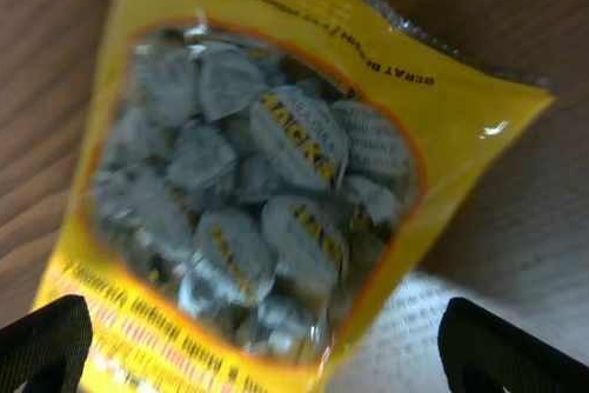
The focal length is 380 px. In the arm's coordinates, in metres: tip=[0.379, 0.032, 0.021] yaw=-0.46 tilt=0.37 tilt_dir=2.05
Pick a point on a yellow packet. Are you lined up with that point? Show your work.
Yellow packet: at (299, 132)
Going straight down, the gripper lands at: (264, 305)
Offset right in the picture ≈ 0.007 m
Offset up in the picture ≈ 0.046 m
Picture right, in the arm's axes = (cos(yaw), sin(yaw)) = (cos(-0.46), sin(-0.46)) = (0.896, -0.444)
Picture up, in the arm's axes = (-sin(yaw), cos(yaw)) = (0.444, 0.896)
Move = offset right · picture right + offset up · picture up = 0.007 · (0.896, -0.444) + 0.046 · (0.444, 0.896) = (0.027, 0.038) m
Goal = tip + move = (0.379, 0.032) + (0.027, 0.038) = (0.406, 0.070) m
Distance to move = √(0.027² + 0.038²) = 0.047 m
Lined up (within 0.02 m)? 0.047 ≥ 0.02, so no
